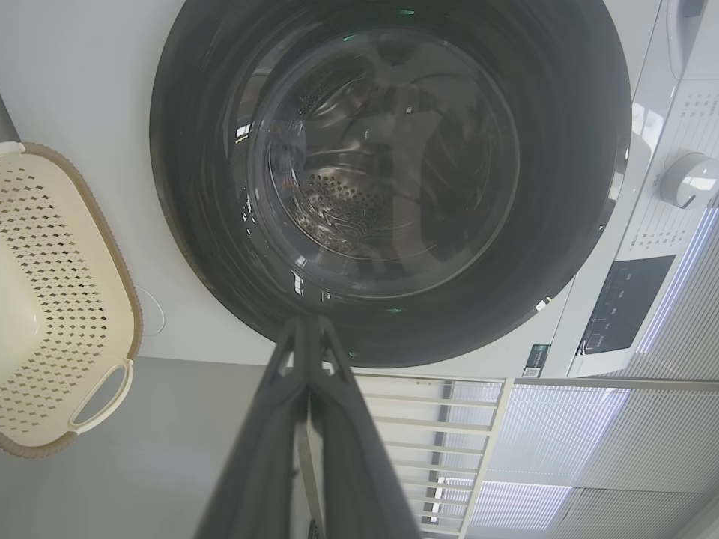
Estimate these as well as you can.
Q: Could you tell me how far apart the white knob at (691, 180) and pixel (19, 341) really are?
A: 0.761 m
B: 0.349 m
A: A: 0.761 m
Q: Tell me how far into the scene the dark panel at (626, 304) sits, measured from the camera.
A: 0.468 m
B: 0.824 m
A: A: 0.468 m
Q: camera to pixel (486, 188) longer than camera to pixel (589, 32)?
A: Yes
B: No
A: A: Yes
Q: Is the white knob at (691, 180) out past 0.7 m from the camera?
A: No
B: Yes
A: A: No
